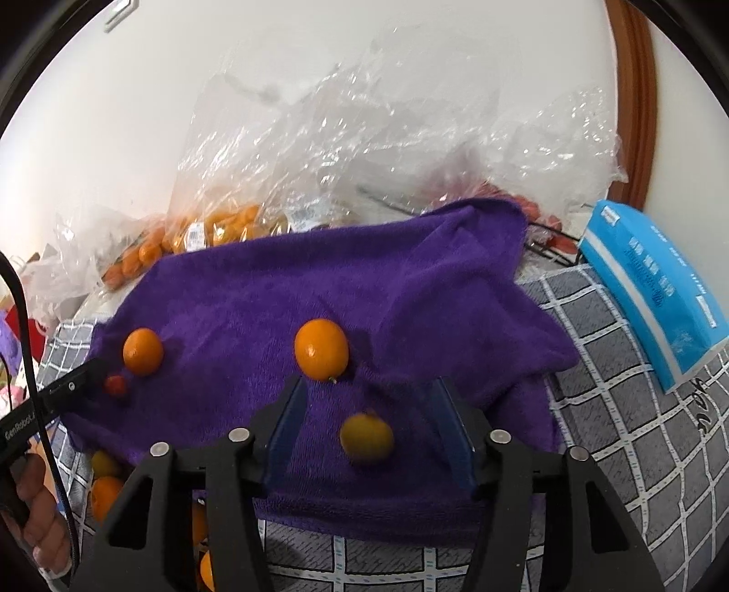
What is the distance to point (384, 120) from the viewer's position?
0.625 ft

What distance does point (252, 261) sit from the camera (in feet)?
0.79

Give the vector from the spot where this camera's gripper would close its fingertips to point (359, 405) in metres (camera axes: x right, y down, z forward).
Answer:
(-0.007, 0.015, 0.018)

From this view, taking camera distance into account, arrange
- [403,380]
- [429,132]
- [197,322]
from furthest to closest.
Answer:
[197,322] → [429,132] → [403,380]

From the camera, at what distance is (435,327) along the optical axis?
163 millimetres

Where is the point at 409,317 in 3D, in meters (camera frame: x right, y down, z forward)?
(0.025, 0.004, 0.170)

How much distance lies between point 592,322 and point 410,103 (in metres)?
0.21

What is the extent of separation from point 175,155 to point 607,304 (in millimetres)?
552

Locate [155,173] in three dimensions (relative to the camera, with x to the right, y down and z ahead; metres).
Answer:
(-0.350, -0.224, 0.320)

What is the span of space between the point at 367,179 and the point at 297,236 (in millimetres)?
80

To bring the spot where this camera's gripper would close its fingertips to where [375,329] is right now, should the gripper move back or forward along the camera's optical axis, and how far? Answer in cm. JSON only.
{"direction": "forward", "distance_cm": 5.0}

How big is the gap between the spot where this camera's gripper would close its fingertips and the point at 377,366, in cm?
3.2

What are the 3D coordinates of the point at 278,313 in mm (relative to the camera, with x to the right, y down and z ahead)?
(-70, 2, 209)

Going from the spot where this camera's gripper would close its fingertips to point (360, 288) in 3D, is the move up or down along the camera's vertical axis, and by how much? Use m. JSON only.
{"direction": "up", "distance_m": 0.053}

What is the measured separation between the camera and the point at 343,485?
0.12 metres

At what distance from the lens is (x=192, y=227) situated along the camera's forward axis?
30.2 cm

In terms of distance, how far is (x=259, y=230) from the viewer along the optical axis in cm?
26.4

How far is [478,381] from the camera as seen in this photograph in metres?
0.12

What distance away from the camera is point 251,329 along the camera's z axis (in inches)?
7.95

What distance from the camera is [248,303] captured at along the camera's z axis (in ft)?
0.73

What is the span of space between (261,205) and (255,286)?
0.392 ft

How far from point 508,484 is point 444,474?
0.07m

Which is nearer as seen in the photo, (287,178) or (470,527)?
(470,527)

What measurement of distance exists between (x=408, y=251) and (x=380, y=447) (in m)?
0.15

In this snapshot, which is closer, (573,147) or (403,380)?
(403,380)

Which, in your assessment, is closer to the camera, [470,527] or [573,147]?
[470,527]

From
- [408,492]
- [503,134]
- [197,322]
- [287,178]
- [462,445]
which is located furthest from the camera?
[503,134]
